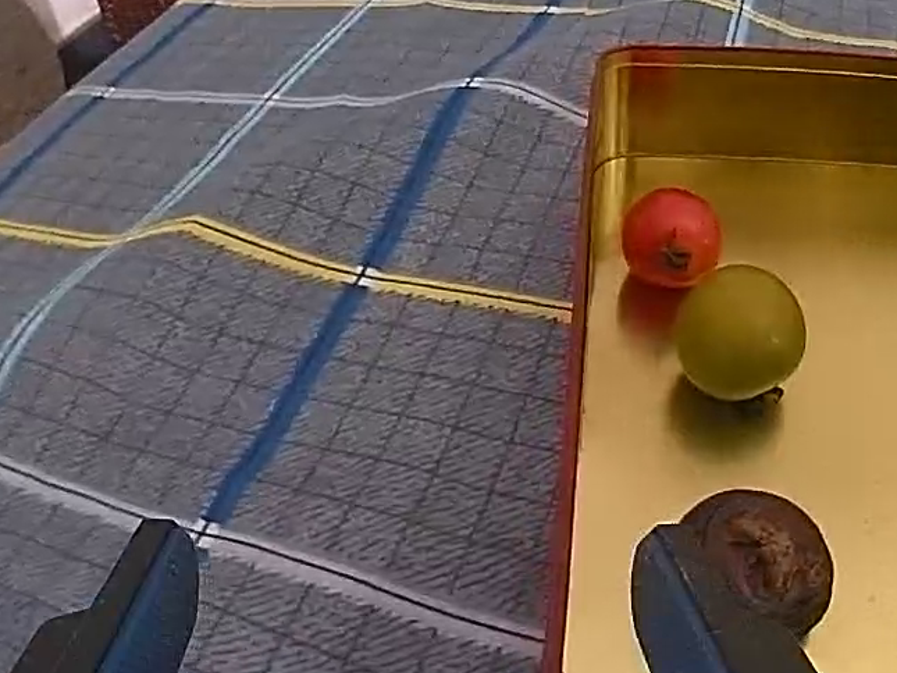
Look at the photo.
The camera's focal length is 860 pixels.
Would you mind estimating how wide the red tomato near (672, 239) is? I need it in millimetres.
about 30 mm
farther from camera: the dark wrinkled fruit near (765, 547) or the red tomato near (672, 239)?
the red tomato
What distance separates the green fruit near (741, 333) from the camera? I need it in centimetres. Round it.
about 21 cm
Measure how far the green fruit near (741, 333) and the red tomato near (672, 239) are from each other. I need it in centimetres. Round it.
about 4 cm
